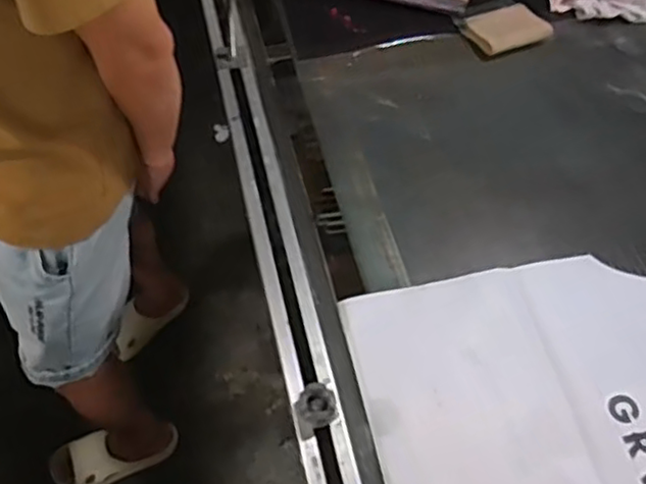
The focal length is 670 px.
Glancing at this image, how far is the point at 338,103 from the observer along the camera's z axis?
917 millimetres

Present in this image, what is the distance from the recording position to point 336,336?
2.394 feet

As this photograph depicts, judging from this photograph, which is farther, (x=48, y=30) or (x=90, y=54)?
(x=90, y=54)

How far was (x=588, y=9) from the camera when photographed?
1.025 m

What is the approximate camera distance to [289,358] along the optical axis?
70.4 cm

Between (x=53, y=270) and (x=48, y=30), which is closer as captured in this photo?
(x=48, y=30)

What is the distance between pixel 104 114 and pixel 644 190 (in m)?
0.673

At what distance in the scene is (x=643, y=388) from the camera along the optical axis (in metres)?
0.719

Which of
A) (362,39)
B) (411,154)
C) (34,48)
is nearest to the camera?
(34,48)

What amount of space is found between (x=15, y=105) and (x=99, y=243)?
244 mm

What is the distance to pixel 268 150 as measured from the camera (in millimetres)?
842

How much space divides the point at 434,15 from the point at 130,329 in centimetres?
90.4

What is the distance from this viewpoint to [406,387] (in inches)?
28.25

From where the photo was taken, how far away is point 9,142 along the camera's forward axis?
2.235ft

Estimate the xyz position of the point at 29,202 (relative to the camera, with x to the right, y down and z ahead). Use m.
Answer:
(-0.328, -0.045, 0.738)

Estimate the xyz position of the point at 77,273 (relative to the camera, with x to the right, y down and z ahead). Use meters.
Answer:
(-0.308, 0.039, 0.835)

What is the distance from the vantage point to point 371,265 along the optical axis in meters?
0.800

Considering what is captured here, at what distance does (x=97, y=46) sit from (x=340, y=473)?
0.464 metres

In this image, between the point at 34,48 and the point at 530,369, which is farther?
the point at 530,369

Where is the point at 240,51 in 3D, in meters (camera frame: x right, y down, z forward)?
(-0.117, -0.271, 0.925)

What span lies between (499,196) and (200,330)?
0.928 m

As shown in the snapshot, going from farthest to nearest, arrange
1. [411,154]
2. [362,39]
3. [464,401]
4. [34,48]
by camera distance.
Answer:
[362,39] > [411,154] > [464,401] > [34,48]

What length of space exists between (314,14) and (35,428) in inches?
39.09
